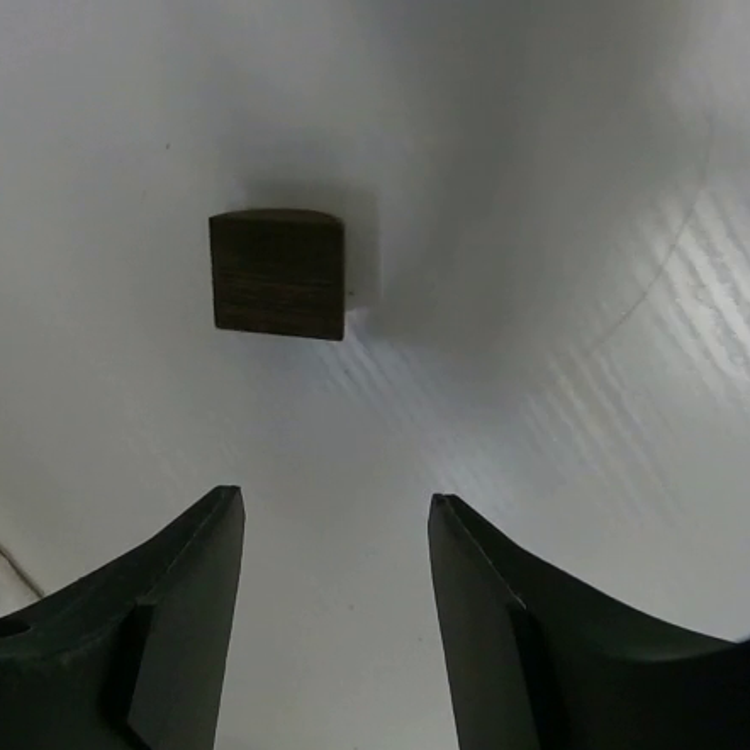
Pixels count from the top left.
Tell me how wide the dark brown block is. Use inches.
1.3 inches
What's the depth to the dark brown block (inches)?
6.4 inches
